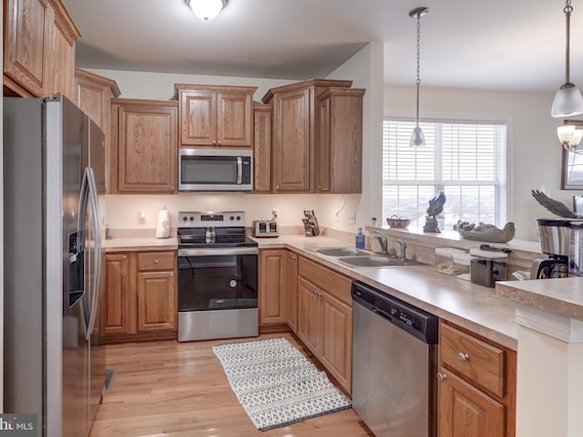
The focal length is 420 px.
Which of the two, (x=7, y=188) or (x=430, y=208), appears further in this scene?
(x=430, y=208)

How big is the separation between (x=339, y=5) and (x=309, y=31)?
48 cm

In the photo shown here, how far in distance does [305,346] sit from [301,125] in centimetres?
201

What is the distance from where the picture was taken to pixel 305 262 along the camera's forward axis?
338 cm

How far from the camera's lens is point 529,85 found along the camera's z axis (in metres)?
4.99

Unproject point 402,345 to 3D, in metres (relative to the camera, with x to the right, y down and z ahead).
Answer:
(0.49, 0.56, 1.84)

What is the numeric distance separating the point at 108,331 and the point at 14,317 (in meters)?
2.15

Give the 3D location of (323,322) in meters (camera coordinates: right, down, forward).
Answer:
(0.23, 0.73, 2.93)

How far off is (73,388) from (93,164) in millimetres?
1087

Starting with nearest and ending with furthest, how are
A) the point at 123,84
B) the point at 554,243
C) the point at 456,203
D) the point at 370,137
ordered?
the point at 554,243
the point at 370,137
the point at 123,84
the point at 456,203

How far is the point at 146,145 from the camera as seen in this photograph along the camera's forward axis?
3.96 meters

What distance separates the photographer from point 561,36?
3.42 m

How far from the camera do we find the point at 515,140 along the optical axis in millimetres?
5342

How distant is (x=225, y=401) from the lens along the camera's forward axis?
8.67 ft

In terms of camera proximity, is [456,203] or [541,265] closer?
[541,265]

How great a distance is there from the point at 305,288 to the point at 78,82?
2593mm

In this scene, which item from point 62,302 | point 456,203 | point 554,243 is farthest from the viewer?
point 456,203

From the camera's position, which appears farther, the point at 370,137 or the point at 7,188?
the point at 370,137

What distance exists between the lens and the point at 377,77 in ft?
11.7

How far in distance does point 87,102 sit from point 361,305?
2.96 meters

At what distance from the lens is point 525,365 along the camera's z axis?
106 centimetres

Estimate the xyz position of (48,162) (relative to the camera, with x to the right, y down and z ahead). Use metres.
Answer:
(-0.93, -0.21, 1.61)

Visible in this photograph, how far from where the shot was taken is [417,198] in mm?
5156
